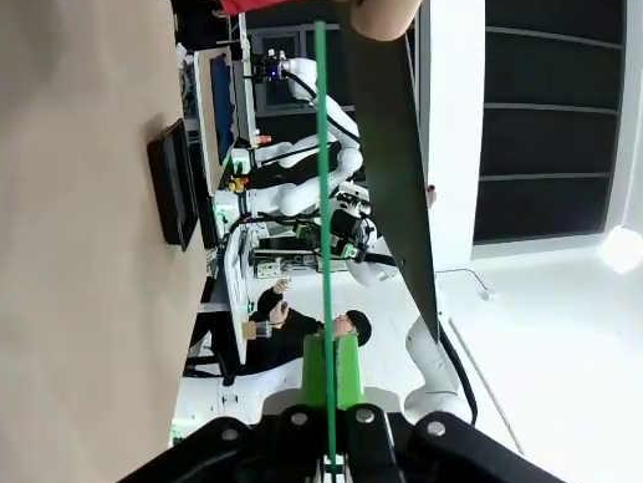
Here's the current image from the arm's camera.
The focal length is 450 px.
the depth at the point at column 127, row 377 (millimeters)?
Roughly 467 mm
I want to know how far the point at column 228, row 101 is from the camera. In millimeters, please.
Roughly 2251 mm
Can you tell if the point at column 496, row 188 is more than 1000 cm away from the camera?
No
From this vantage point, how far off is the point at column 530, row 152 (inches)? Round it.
Roughly 198 in
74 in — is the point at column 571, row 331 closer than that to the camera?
No
